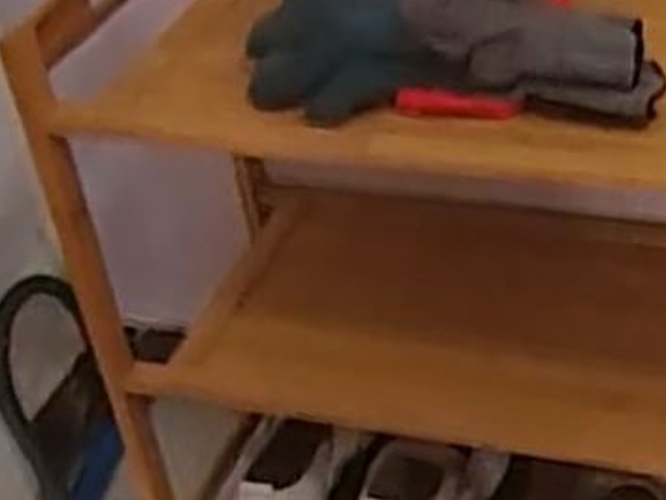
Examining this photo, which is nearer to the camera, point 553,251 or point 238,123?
point 238,123

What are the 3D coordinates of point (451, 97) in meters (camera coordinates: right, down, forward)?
(0.062, -0.080, 0.699)

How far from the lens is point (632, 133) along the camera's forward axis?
26.42 inches

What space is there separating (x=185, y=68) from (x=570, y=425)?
301mm

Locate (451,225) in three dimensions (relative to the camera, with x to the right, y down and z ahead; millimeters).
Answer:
(83, -17, 937)

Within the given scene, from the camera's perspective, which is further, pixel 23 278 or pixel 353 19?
pixel 23 278

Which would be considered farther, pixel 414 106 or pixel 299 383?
pixel 299 383

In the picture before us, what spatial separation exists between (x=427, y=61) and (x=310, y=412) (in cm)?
24.7

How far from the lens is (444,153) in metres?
0.68

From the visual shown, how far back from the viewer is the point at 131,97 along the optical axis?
0.74m

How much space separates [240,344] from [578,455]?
0.739 feet

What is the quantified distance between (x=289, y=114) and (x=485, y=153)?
0.383 feet

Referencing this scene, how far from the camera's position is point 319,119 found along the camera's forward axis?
72.3cm

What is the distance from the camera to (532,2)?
0.70m

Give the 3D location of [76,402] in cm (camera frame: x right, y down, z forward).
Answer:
(-20.8, 12.5, 111.4)

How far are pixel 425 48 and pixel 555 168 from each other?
104 mm

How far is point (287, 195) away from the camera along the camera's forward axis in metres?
0.97

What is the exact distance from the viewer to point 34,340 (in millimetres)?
1055

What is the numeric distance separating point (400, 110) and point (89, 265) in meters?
0.22

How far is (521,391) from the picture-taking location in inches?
31.92

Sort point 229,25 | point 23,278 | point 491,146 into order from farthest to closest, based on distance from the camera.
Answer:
point 23,278
point 229,25
point 491,146

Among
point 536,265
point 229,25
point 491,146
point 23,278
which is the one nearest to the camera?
point 491,146

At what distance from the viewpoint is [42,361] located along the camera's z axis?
1063 mm
